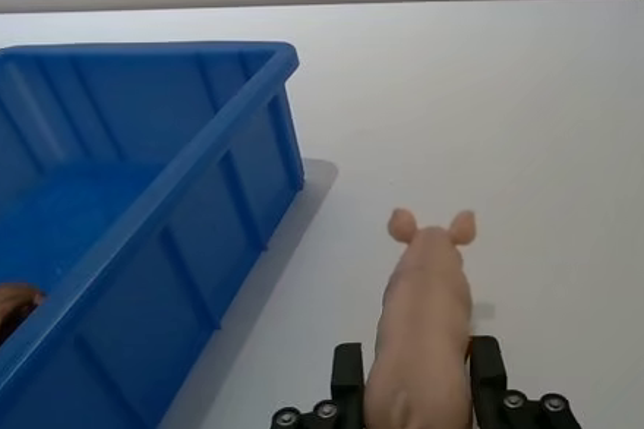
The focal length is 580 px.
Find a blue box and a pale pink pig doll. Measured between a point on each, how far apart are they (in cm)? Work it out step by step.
Blue box: pixel (117, 176), depth ≈ 32.6 cm
Pale pink pig doll: pixel (417, 396), depth ≈ 15.1 cm
Offset across the image ≈ 17.9 cm
Depth offset = 32.6 - 15.1 = 17.5 cm
Straight-line distance = √(offset across the image² + depth offset²) = √(17.9² + 17.5²) = 25.0 cm
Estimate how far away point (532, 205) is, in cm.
27.6
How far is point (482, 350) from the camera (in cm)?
16.2
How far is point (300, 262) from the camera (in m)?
0.259
